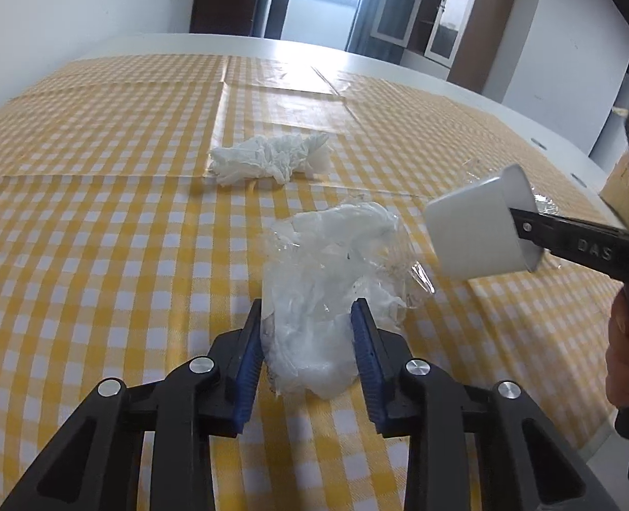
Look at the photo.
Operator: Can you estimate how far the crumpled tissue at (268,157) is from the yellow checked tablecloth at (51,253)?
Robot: 176 millimeters
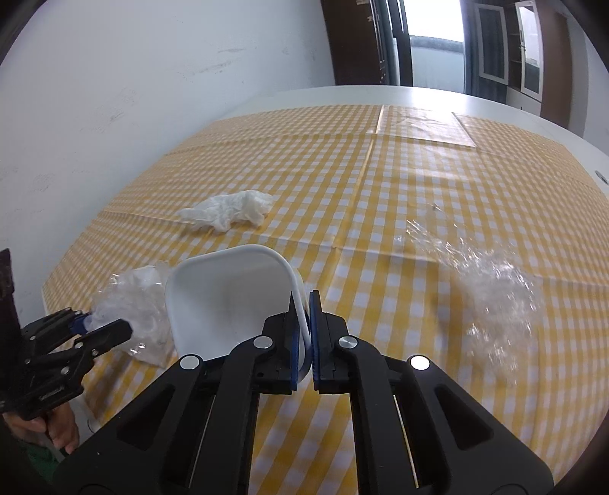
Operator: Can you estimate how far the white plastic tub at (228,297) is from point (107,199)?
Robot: 636 millimeters
